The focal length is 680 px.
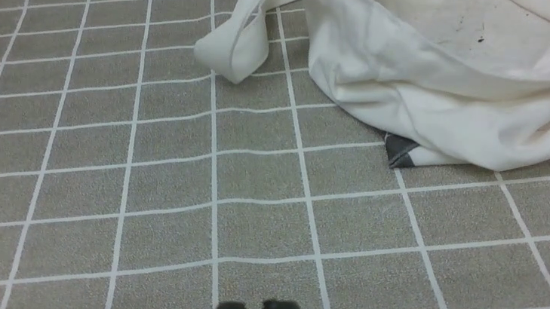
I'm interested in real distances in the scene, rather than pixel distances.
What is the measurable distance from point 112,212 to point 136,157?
0.141ft

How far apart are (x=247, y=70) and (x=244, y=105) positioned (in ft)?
0.080

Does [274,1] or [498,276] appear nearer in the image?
[498,276]

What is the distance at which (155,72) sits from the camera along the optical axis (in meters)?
0.436

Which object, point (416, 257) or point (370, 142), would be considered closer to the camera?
point (416, 257)

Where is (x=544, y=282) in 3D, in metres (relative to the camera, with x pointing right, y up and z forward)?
(0.114, -0.055, 0.295)

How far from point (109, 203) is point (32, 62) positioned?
159 millimetres

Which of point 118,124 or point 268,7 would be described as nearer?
point 118,124

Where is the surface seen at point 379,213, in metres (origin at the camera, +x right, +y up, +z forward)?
(0.051, -0.029, 0.330)

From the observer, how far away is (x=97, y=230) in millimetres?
331

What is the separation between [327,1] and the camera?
1.268ft

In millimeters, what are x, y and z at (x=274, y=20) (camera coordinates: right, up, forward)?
(-1, 93, 479)

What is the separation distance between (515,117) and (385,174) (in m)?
0.067

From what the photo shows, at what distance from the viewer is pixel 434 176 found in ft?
1.145

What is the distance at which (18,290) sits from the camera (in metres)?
0.304

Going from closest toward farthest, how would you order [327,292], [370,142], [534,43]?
[327,292]
[370,142]
[534,43]

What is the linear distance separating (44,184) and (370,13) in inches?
7.53

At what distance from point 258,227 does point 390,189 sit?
0.070m

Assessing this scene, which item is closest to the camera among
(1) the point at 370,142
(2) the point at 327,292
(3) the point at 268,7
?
(2) the point at 327,292

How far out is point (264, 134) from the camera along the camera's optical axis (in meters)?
0.382

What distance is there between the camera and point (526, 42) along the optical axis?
1.422 ft

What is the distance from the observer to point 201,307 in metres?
0.292

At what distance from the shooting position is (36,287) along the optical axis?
30.5cm
